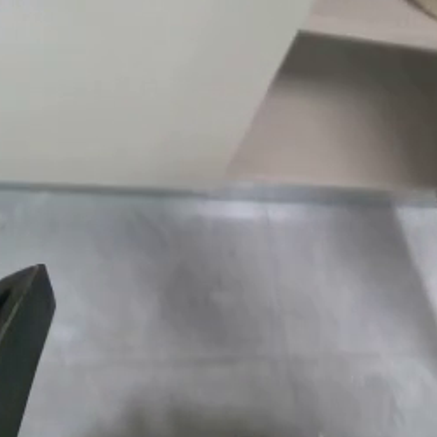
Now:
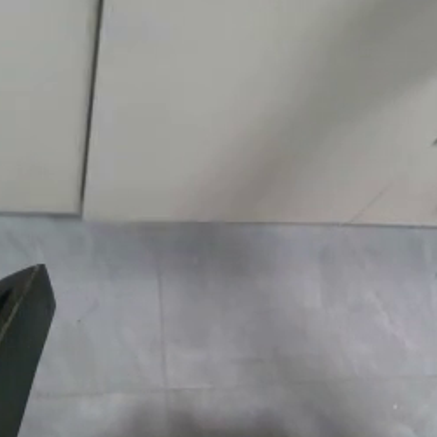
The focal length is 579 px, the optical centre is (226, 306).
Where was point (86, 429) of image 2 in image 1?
[218, 389]
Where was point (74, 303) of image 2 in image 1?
[199, 274]
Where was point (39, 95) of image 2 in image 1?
[233, 77]
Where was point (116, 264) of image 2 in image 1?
[233, 239]
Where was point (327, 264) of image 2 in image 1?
[418, 240]
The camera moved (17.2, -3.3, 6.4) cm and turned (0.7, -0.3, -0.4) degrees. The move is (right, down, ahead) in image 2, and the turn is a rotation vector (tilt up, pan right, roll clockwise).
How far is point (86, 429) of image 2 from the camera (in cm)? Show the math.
Match in image 1: (218, 389)
Lens distortion: small
Without the rotation = (218, 389) rotated by (-0.7, 0.3, 0.4) degrees = (220, 396)
Parallax in x = 220 - 86 = 134 px
Pixels from centre = 220 - 226 = -6 px
Depth = (focal length * move right - pixels from centre * move ahead) / parallax = (579 * 17.2 - (-6) * 6.4) / 134 = (9958.8 - (-38.4)) / 134 = 9997.2 / 134 = 74.6 cm
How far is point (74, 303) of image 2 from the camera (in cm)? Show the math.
Match in image 1: (199, 274)
Lens distortion: small
Without the rotation = (199, 274) rotated by (-0.7, 0.3, 0.4) degrees = (202, 281)
Parallax in x = 202 - 74 = 128 px
Pixels from centre = 202 - 226 = -24 px
Depth = (focal length * move right - pixels from centre * move ahead) / parallax = (579 * 17.2 - (-24) * 6.4) / 128 = (9958.8 - (-153.6)) / 128 = 10112.4 / 128 = 79.0 cm
